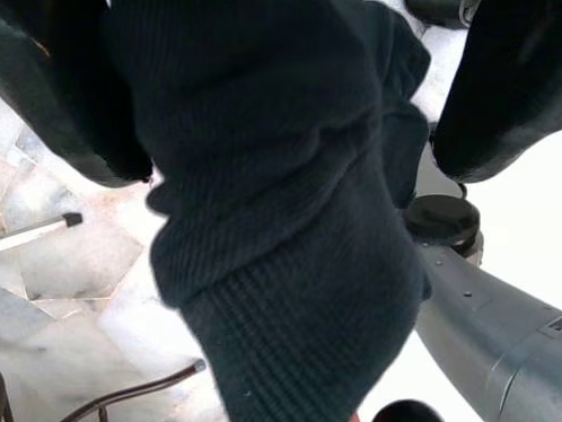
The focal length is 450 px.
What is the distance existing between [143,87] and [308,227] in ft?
0.10

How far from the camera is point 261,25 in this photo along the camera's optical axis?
0.07 m

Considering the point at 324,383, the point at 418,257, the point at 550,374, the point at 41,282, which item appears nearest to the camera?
the point at 324,383

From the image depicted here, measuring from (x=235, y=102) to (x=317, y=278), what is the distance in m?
0.03

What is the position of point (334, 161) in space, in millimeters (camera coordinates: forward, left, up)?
(68, -8, 7)

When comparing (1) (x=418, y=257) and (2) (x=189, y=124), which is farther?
(1) (x=418, y=257)

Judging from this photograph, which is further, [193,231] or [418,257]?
[418,257]

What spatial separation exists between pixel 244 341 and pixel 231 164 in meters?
0.03

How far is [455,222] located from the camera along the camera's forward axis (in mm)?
394

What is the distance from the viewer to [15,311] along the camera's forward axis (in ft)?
3.02

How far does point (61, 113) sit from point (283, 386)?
1.99 inches

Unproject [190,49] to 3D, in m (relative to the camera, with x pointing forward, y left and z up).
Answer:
(0.064, 0.013, 0.023)

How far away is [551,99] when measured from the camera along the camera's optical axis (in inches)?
2.73

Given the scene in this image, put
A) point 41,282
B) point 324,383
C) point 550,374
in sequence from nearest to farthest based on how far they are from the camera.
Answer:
point 324,383
point 550,374
point 41,282

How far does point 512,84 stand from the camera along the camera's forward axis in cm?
7.4

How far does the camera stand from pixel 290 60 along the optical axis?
0.07 m

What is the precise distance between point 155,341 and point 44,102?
3.160 feet

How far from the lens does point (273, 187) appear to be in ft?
0.20

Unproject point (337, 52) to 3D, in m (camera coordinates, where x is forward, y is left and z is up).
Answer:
(0.070, -0.009, 0.025)

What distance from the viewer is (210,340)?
0.07m

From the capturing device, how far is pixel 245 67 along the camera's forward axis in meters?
0.06
